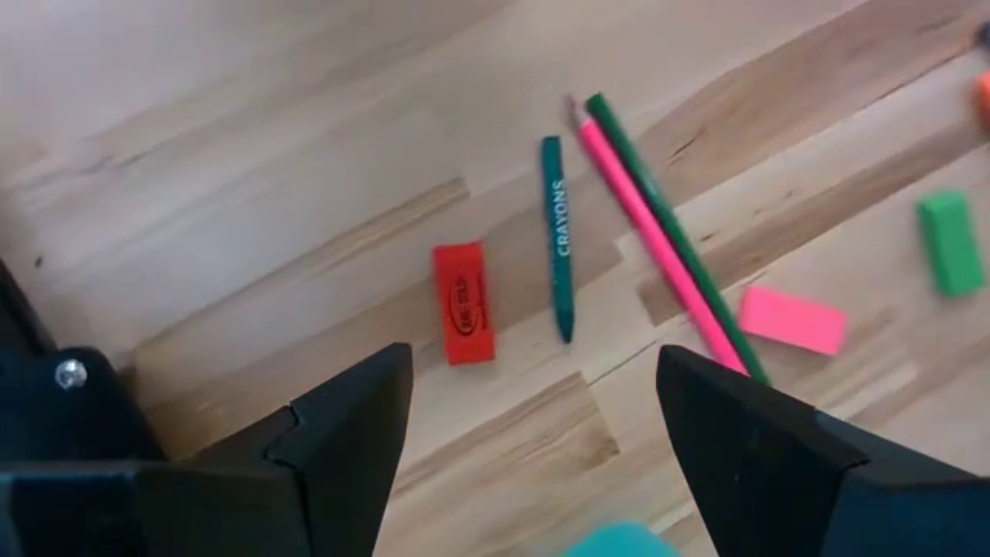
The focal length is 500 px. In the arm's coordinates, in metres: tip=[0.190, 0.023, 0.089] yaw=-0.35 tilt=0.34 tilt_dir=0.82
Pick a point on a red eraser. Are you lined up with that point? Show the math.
Red eraser: at (461, 304)
Spot straight below the gripper: (489, 319)
Offset right in the picture: about -0.012 m
Offset up in the picture: about 0.006 m
Picture right, in the arm's axes = (cos(yaw), sin(yaw)) = (cos(-0.35), sin(-0.35)) = (0.939, -0.343)
Picture up, in the arm's axes = (-sin(yaw), cos(yaw)) = (0.343, 0.939)
Move = offset right * picture right + offset up * picture up = -0.012 * (0.939, -0.343) + 0.006 * (0.343, 0.939) = (-0.009, 0.010) m
Goal = tip + move = (0.190, 0.023) + (-0.009, 0.010) = (0.181, 0.033) m
Distance to move = sqrt((-0.009)^2 + 0.010^2) = 0.013 m
Lined up (within 0.02 m)? 0.013 < 0.02, so yes
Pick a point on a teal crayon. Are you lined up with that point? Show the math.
Teal crayon: at (559, 234)
Spot straight below the gripper: (489, 319)
Offset right in the picture: about 0.030 m
Offset up in the picture: about 0.037 m
Picture right, in the arm's axes = (cos(yaw), sin(yaw)) = (cos(-0.35), sin(-0.35)) = (0.939, -0.343)
Picture up, in the arm's axes = (-sin(yaw), cos(yaw)) = (0.343, 0.939)
Move = offset right * picture right + offset up * picture up = 0.030 * (0.939, -0.343) + 0.037 * (0.343, 0.939) = (0.041, 0.024) m
Goal = tip + move = (0.190, 0.023) + (0.041, 0.024) = (0.231, 0.047) m
Distance to move = sqrt(0.041^2 + 0.024^2) = 0.048 m
Lined up (within 0.02 m)? 0.048 >= 0.02, so no
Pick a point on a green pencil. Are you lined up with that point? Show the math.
Green pencil: at (690, 254)
Spot straight below the gripper: (489, 319)
Offset right in the picture: about 0.092 m
Offset up in the picture: about 0.027 m
Picture right, in the arm's axes = (cos(yaw), sin(yaw)) = (cos(-0.35), sin(-0.35)) = (0.939, -0.343)
Picture up, in the arm's axes = (-sin(yaw), cos(yaw)) = (0.343, 0.939)
Move = offset right * picture right + offset up * picture up = 0.092 * (0.939, -0.343) + 0.027 * (0.343, 0.939) = (0.096, -0.006) m
Goal = tip + move = (0.190, 0.023) + (0.096, -0.006) = (0.286, 0.017) m
Distance to move = sqrt(0.096^2 + (-0.006)^2) = 0.096 m
Lined up (within 0.02 m)? 0.096 >= 0.02, so no
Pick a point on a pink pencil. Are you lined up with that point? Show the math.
Pink pencil: at (650, 246)
Spot straight below the gripper: (489, 319)
Offset right in the picture: about 0.074 m
Offset up in the picture: about 0.031 m
Picture right, in the arm's axes = (cos(yaw), sin(yaw)) = (cos(-0.35), sin(-0.35)) = (0.939, -0.343)
Picture up, in the arm's axes = (-sin(yaw), cos(yaw)) = (0.343, 0.939)
Move = offset right * picture right + offset up * picture up = 0.074 * (0.939, -0.343) + 0.031 * (0.343, 0.939) = (0.080, 0.004) m
Goal = tip + move = (0.190, 0.023) + (0.080, 0.004) = (0.270, 0.027) m
Distance to move = sqrt(0.080^2 + 0.004^2) = 0.080 m
Lined up (within 0.02 m)? 0.080 >= 0.02, so no
